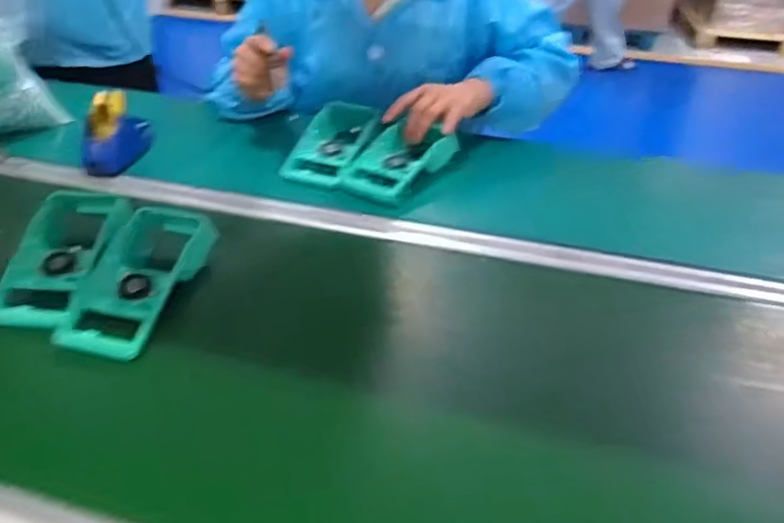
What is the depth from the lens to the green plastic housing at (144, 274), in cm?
65.4
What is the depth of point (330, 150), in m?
0.908
